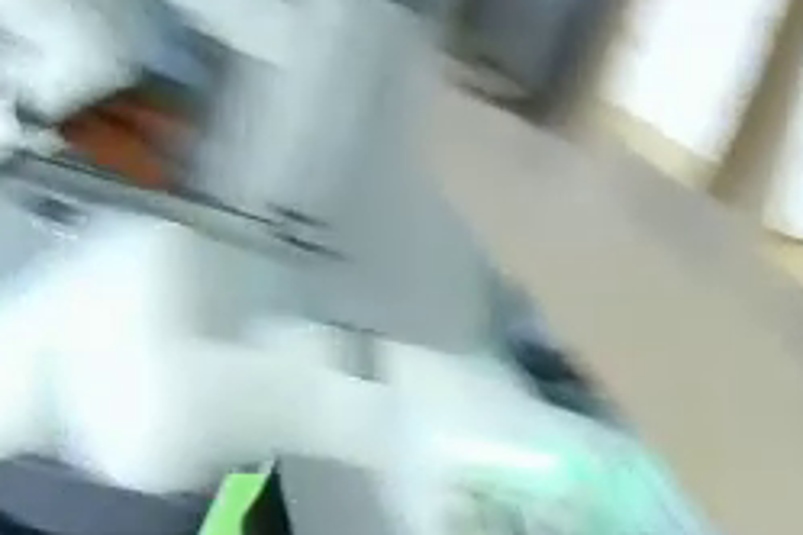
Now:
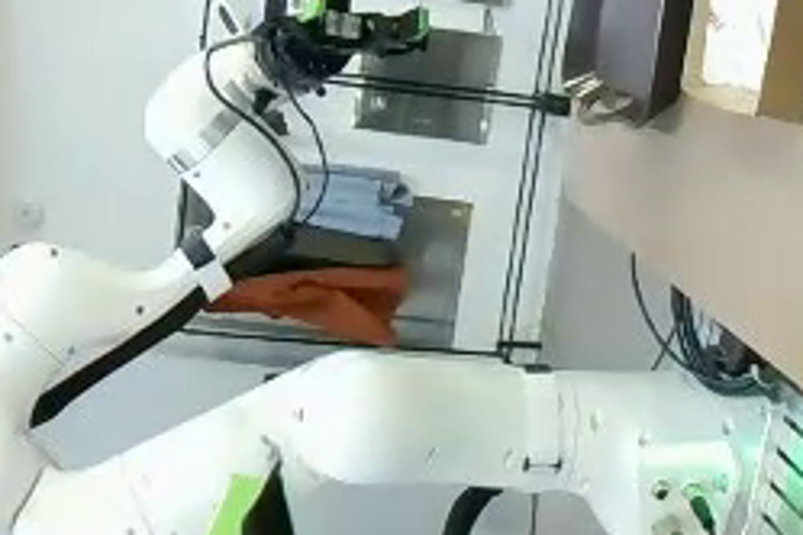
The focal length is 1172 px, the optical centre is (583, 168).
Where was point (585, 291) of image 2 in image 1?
[374, 175]
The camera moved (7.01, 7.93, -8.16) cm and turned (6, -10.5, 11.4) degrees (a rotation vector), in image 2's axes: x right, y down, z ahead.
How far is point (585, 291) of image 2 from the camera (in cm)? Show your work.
Match in image 1: (374, 175)
Lens distortion: small
Corrected for the turn = (374, 175) rotated by (-6, 10.5, -11.4) degrees = (607, 317)
Disparity in y = 317 - 291 = 26 px
Pixels from centre = 317 - 168 = 149 px
Depth = (focal length * move down - pixels from centre * move ahead) / disparity = (1172 * 7.93 - 149 * (-8.16)) / 26 = (9293.96 - (-1215.84)) / 26 = 10509.8 / 26 = 404.2 cm
